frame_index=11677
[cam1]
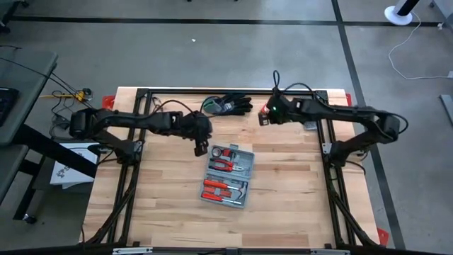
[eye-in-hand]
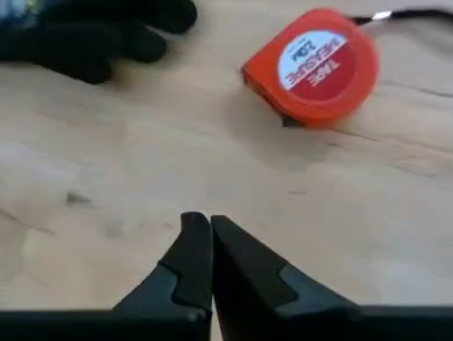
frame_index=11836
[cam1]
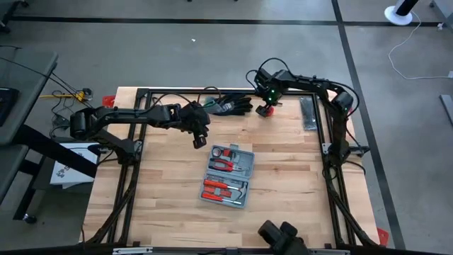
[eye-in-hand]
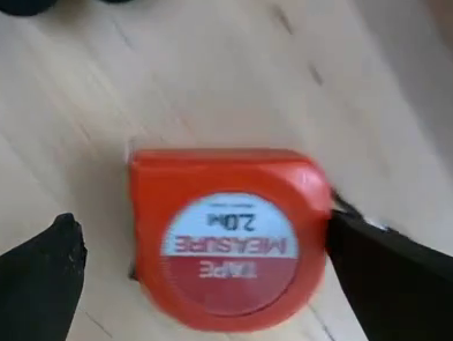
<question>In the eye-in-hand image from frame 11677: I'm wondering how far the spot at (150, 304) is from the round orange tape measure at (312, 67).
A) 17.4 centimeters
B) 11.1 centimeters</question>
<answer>A</answer>
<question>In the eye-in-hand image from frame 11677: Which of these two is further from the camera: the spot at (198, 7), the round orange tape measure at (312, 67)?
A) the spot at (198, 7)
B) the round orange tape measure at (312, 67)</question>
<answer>A</answer>
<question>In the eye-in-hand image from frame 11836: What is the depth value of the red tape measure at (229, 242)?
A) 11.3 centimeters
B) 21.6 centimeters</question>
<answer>A</answer>
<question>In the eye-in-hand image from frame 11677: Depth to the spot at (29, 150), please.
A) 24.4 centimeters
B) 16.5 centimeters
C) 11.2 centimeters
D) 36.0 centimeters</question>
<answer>A</answer>
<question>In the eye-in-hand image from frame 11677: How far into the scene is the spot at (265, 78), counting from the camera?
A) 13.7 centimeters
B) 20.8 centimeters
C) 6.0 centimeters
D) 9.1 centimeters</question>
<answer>B</answer>
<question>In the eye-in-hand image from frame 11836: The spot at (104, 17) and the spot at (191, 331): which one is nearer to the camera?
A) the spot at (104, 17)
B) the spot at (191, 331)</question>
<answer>A</answer>
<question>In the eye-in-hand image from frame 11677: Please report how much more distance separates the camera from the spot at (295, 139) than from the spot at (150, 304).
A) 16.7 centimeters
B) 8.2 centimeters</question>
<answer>A</answer>
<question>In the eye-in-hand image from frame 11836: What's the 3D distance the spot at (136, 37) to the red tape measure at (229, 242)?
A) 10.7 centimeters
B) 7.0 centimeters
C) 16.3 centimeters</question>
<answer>B</answer>
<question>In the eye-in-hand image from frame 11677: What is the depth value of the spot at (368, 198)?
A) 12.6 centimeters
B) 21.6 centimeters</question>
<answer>B</answer>
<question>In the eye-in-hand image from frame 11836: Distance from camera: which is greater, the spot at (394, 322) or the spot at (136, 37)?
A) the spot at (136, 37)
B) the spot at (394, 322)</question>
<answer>A</answer>
